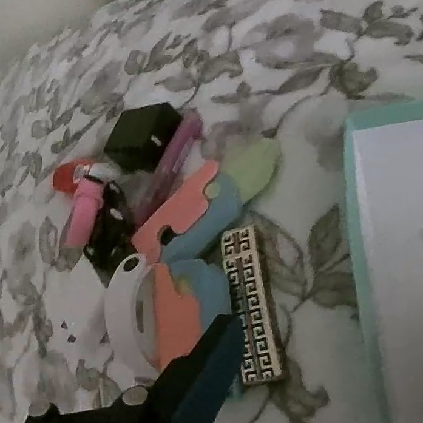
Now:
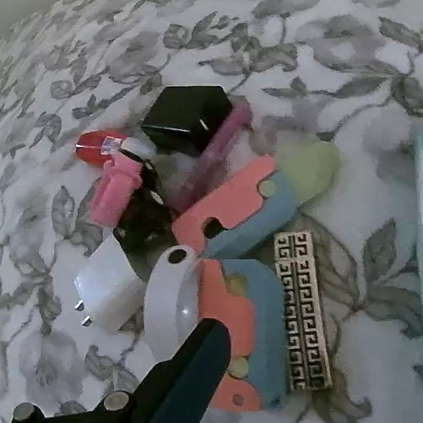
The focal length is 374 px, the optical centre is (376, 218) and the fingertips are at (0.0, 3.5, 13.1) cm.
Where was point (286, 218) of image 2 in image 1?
[233, 217]
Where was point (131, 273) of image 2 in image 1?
[102, 287]
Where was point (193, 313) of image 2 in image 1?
[150, 317]
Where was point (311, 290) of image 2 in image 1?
[255, 283]
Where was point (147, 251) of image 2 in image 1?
[112, 265]
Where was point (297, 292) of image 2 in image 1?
[243, 286]
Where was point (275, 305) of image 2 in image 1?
[221, 301]
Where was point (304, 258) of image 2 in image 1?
[248, 252]
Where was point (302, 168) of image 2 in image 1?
[244, 166]
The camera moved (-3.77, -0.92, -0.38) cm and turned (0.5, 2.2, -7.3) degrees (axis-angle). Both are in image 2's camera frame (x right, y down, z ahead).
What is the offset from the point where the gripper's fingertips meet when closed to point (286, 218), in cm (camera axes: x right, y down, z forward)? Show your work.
Match in image 1: (233, 217)
Lens distortion: too large to triangulate
Depth ≈ 19.3 cm
Right of the camera = (x − centre x) × depth ÷ focal length = (286 − 376) × 19.3 ÷ 374 = -4.6 cm
Down from the camera = (y − centre y) × depth ÷ focal length = (218 − 218) × 19.3 ÷ 374 = 0.0 cm
From the fingertips = (right, down, depth) − fingertips = (-4.6, 0.0, 19.3) − (0.0, 3.5, 13.1) = (-4.6, -3.5, 6.2) cm
Would the fingertips close on that exact spot? no
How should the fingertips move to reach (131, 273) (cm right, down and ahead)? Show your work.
Match in image 1: (102, 287)
Lens distortion: too large to triangulate
Depth ≈ 16.4 cm
Right of the camera ≈ -12.9 cm
Down from the camera ≈ 2.9 cm
From the fingertips = (right, down, depth) − fingertips = (-12.9, 2.9, 16.4) − (0.0, 3.5, 13.1) = (-12.9, -0.6, 3.3) cm
Would the fingertips close on that exact spot? no
